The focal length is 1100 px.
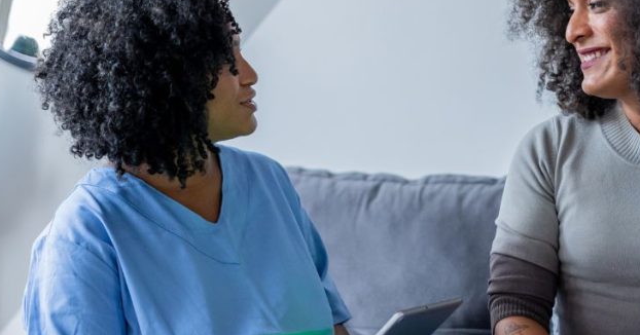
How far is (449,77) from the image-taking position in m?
2.25

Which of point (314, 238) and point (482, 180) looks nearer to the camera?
point (314, 238)

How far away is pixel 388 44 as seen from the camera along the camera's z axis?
90.5 inches

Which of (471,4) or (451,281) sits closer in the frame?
(451,281)

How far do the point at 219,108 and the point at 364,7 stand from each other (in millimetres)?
944

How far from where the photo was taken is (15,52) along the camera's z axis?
263cm

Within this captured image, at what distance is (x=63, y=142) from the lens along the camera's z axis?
8.57 ft

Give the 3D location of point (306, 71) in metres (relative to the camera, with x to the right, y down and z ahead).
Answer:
(-0.03, -0.21, 2.38)

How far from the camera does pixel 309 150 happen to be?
7.86ft

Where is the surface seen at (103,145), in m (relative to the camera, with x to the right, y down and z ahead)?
(-0.27, -0.03, 1.36)

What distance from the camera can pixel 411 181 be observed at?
2014mm

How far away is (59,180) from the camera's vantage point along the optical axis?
262 centimetres

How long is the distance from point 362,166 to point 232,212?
904mm

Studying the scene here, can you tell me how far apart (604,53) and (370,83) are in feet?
2.72

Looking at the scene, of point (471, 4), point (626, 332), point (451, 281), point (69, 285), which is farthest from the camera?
point (471, 4)

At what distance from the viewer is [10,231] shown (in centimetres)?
269

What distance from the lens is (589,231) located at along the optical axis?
1.55 metres

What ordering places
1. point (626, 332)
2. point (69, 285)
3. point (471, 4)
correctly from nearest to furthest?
1. point (69, 285)
2. point (626, 332)
3. point (471, 4)

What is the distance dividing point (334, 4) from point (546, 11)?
29.0 inches

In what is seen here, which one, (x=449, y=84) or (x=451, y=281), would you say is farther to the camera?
(x=449, y=84)

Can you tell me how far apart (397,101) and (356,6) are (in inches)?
8.7

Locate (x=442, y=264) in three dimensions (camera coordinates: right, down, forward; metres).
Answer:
(0.21, 0.17, 1.88)

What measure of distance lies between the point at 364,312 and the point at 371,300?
3cm
